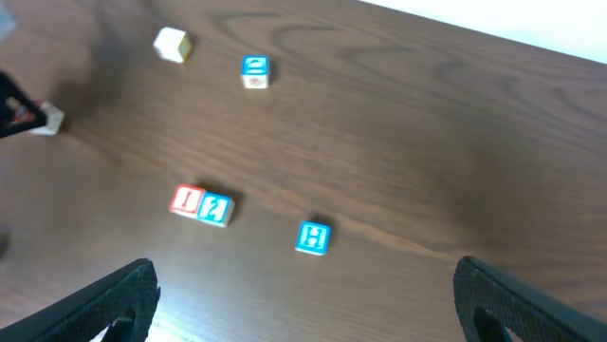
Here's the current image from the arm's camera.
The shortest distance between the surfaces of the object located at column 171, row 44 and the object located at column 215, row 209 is 8 inches.
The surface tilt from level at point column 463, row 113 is 0°.
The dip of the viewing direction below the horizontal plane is 72°.
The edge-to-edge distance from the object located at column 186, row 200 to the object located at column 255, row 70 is 6 inches.
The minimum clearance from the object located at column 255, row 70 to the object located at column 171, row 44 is 3 inches.
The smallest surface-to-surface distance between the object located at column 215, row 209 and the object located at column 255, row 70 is 6 inches.
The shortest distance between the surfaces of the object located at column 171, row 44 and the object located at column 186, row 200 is 7 inches.
